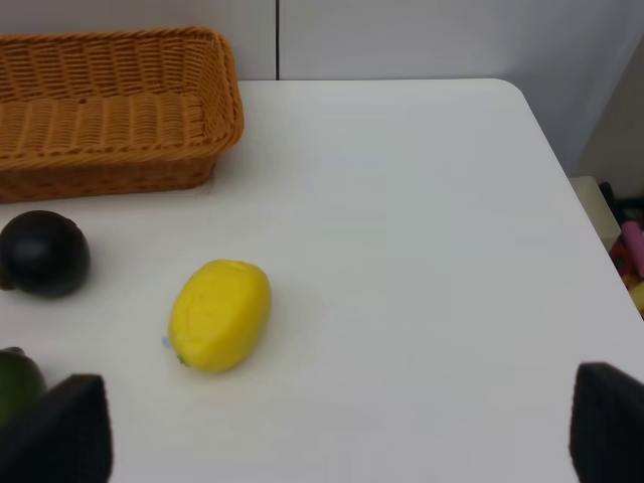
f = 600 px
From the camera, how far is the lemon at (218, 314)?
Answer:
39.8cm.
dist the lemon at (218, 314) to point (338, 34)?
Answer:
36.9cm.
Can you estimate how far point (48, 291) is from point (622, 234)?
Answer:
110.9cm.
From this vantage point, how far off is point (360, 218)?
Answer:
53.6cm.
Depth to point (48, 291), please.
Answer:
44.0cm.
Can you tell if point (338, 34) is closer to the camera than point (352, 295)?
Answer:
No.
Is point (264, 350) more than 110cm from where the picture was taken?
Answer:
No.
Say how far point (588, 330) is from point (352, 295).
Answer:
17.9cm.
